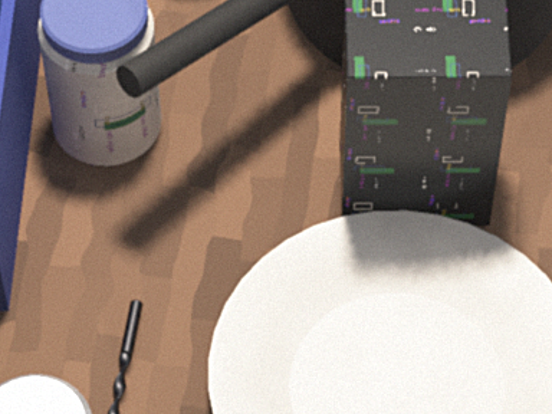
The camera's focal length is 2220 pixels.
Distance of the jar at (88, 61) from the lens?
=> Approx. 135 centimeters
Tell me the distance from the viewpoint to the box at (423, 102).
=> Approx. 131 centimeters
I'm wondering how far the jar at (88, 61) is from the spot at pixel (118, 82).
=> Approx. 3 centimeters
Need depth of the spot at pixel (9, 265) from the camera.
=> Approx. 139 centimeters
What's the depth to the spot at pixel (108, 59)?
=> Approx. 135 centimeters
